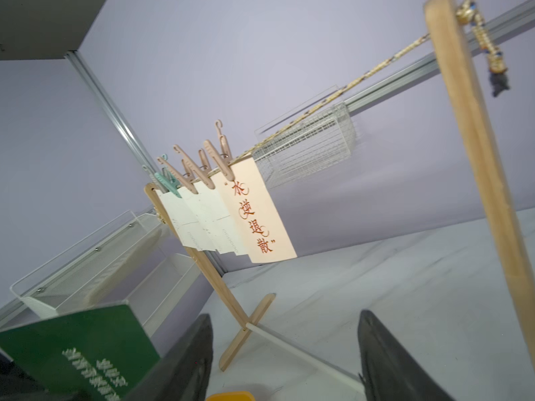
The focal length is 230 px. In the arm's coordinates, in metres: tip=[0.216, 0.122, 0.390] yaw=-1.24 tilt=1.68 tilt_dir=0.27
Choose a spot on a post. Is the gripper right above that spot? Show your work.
Post: pixel (447, 36)
Spot straight below the gripper: below the picture
Gap right in the picture ≈ 0.132 m
Gap up in the picture ≈ 0.069 m
Picture right, in the arm's axes = (cos(yaw), sin(yaw)) = (cos(-1.24), sin(-1.24)) = (0.325, -0.946)
Picture up, in the arm's axes = (-sin(yaw), cos(yaw)) = (0.946, 0.325)
Move = gap right · picture right + gap up · picture up = 0.132 · (0.325, -0.946) + 0.069 · (0.946, 0.325) = (0.108, -0.102) m
Goal = tip + move = (0.216, 0.122) + (0.108, -0.102) = (0.324, 0.020) m
Distance to move = √(0.108² + (-0.102)²) = 0.149 m
Lined up (within 0.02 m)? 0.149 ≥ 0.02, so no
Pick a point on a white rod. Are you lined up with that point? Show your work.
White rod: pixel (354, 383)
Spot straight below the gripper: below the picture
Gap right in the picture ≈ -0.063 m
Gap up in the picture ≈ 0.210 m
Picture right, in the arm's axes = (cos(yaw), sin(yaw)) = (cos(-1.24), sin(-1.24)) = (0.325, -0.946)
Picture up, in the arm's axes = (-sin(yaw), cos(yaw)) = (0.946, 0.325)
Move = gap right · picture right + gap up · picture up = -0.063 · (0.325, -0.946) + 0.210 · (0.946, 0.325) = (0.178, 0.128) m
Goal = tip + move = (0.216, 0.122) + (0.178, 0.128) = (0.394, 0.250) m
Distance to move = √(0.178² + 0.128²) = 0.219 m
Lined up (within 0.02 m)? 0.219 ≥ 0.02, so no
